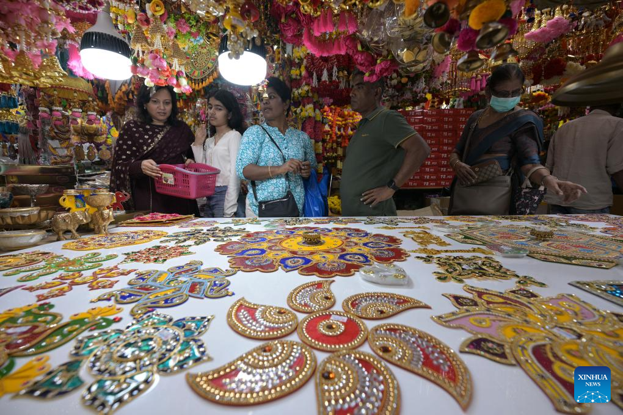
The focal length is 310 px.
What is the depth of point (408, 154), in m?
1.374
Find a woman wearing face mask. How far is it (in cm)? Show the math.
Pixel: (502, 147)
Endpoints: (499, 214), (507, 63)
Size in pixels = sqrt((507 - 499)^2 + (214 - 63)^2) = 151 px
Actual size ≈ 67.8 cm
Distance = focal length * actual size / size in pixels = 310 * 67.8 / 151 = 139.2 cm
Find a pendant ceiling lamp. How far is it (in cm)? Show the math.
Pixel: (244, 64)
Endpoints: (218, 61), (267, 65)
Size in pixels = sqrt((267 - 218)^2 + (65 - 61)^2) = 49 px
Actual size ≈ 23.5 cm
Distance = focal length * actual size / size in pixels = 310 * 23.5 / 49 = 148.7 cm
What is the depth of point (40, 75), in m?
1.266
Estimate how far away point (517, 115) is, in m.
1.377
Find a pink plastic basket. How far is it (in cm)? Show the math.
Pixel: (187, 180)
Endpoints: (154, 181), (215, 180)
Size in pixels = sqrt((215 - 154)^2 + (181 - 180)^2) = 61 px
Actual size ≈ 30.4 cm
Distance = focal length * actual size / size in pixels = 310 * 30.4 / 61 = 154.5 cm
